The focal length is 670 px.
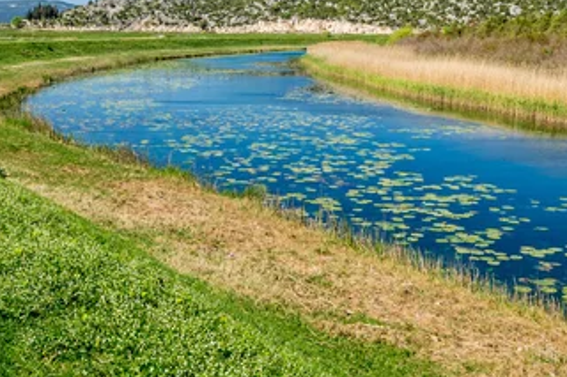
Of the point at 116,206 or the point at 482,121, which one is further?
the point at 482,121

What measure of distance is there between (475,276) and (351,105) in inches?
979

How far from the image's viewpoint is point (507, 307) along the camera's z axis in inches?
418

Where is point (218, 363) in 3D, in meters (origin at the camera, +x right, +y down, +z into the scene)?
(-0.63, 1.69, 6.61)

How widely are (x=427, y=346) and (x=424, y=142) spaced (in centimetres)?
1695

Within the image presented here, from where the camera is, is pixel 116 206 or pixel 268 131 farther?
pixel 268 131

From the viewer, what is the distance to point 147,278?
862 cm

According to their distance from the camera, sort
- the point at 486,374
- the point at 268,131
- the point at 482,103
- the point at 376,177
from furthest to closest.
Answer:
1. the point at 482,103
2. the point at 268,131
3. the point at 376,177
4. the point at 486,374

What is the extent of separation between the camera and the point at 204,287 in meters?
9.97

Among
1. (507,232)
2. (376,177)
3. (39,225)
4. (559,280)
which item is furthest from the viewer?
(376,177)

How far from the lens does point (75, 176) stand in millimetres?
17079

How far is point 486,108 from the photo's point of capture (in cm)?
3348

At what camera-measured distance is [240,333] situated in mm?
7393

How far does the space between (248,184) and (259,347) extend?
11.4m

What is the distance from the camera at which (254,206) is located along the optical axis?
15.4 meters

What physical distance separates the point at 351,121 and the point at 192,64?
37.9 metres

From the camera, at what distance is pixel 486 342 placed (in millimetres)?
9321

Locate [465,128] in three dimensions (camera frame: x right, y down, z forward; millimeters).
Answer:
(7536, -2555, 28727)

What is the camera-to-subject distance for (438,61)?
140 feet

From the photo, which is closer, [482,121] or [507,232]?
[507,232]

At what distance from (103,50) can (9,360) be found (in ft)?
223

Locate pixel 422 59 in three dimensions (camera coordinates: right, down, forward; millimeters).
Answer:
(9303, -8744, 45689)

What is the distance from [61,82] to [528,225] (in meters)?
37.0
